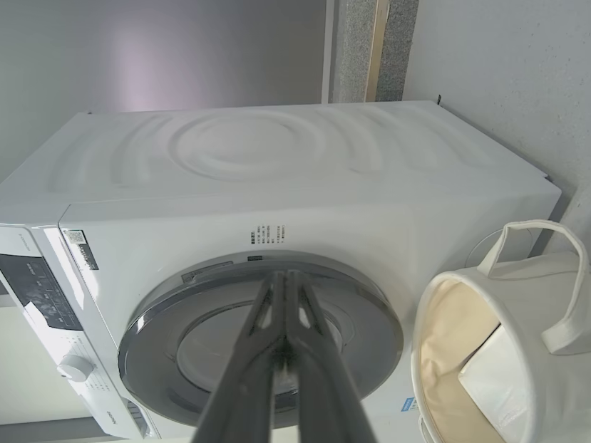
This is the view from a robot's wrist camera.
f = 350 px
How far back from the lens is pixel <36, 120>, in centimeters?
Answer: 118.4 centimeters
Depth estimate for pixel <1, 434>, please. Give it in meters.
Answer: 1.747 meters
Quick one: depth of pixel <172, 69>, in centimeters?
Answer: 118.3 centimeters
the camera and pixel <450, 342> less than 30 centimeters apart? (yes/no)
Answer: No
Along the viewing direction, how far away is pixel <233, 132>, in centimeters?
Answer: 65.9 centimeters
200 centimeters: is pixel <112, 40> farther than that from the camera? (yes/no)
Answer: No
